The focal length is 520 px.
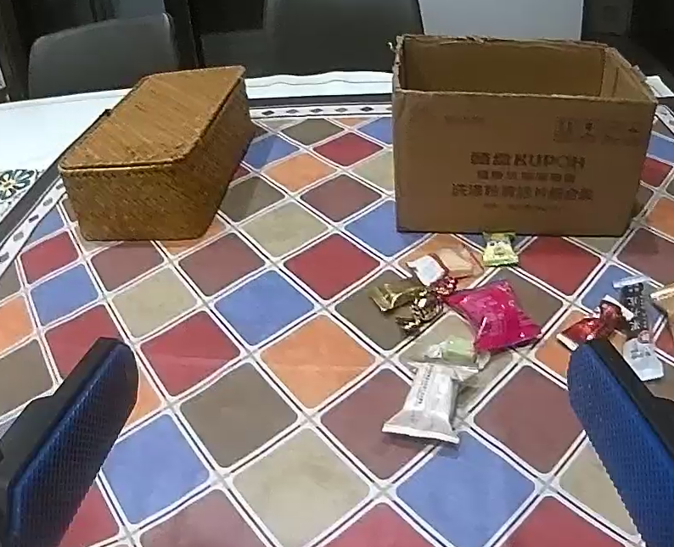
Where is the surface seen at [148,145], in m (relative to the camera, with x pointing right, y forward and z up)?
(-0.193, 0.498, 0.126)

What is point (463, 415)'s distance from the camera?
13.78 inches

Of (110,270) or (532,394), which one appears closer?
(532,394)

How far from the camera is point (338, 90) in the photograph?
0.789m

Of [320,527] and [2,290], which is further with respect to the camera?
[2,290]

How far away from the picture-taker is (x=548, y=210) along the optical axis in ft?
1.495

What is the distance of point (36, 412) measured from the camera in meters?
0.082

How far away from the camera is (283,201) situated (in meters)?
0.563

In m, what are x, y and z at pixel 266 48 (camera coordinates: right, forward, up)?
(-0.172, 1.160, 0.534)

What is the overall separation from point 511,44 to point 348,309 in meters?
0.321

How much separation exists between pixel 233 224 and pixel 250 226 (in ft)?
0.069

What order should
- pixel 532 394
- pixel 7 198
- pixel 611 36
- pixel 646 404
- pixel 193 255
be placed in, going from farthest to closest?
pixel 611 36 → pixel 7 198 → pixel 193 255 → pixel 532 394 → pixel 646 404

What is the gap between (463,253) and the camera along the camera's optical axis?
46.7 centimetres

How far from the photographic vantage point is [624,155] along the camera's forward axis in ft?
1.310

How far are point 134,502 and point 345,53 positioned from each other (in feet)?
3.570

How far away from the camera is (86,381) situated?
0.307 feet

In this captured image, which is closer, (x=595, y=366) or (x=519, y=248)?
(x=595, y=366)

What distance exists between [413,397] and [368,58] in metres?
1.002

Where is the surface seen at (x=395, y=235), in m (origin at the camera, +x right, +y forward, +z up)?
(0.056, 0.505, 0.037)

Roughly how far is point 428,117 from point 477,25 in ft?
4.114

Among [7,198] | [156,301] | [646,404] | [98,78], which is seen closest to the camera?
[646,404]

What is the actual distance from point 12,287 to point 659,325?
2.056 ft

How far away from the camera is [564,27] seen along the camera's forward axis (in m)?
1.401
